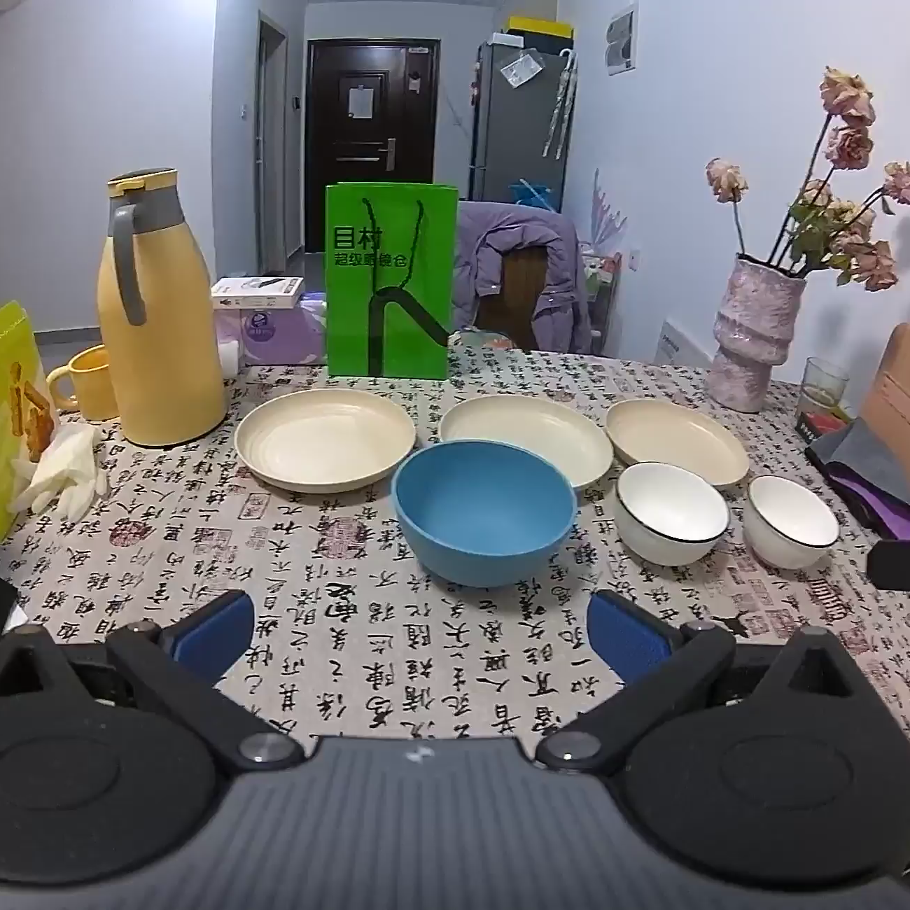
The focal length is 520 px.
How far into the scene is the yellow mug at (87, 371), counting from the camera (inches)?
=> 22.9 inches
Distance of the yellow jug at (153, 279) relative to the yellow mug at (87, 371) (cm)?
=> 20.3 centimeters
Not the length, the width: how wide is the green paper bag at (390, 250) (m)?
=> 0.171 meters
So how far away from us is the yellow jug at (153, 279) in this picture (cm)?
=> 47.7 centimeters
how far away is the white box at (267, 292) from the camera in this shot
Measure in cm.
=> 70.1 centimeters
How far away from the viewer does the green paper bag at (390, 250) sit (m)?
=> 0.657 meters
